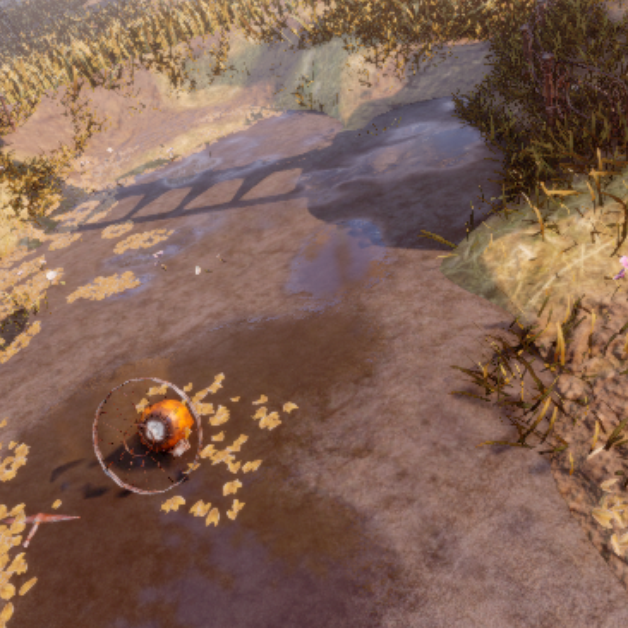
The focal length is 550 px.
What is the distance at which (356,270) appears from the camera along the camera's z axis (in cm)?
691

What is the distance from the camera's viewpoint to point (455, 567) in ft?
12.1

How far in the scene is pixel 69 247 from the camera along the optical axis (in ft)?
34.2

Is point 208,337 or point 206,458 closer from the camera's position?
point 206,458

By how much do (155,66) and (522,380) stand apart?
16.2m

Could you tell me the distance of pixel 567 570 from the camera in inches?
137

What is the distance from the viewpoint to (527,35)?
8.50m

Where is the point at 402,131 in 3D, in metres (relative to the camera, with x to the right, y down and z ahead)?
(1.72, -3.58, 10.45)

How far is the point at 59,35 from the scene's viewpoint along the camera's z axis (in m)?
31.4

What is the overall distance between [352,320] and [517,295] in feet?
5.69

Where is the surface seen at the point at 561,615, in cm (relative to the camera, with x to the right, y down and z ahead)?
(144, 173, 331)

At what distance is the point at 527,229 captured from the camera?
5894 mm

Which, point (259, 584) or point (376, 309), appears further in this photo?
point (376, 309)

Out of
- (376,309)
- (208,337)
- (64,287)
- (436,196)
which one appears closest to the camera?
(376,309)

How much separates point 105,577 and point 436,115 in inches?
375

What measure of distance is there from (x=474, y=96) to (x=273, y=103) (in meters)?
5.92

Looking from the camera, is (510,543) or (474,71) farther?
(474,71)

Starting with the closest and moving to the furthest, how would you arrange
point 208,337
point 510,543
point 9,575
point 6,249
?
point 510,543
point 9,575
point 208,337
point 6,249

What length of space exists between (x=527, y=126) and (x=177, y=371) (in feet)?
21.6

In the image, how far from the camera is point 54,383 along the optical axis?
22.3 feet

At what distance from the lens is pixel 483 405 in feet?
15.3

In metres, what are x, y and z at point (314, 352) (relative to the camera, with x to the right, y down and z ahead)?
(0.01, 0.39, 5.84)

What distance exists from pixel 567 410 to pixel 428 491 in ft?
4.18
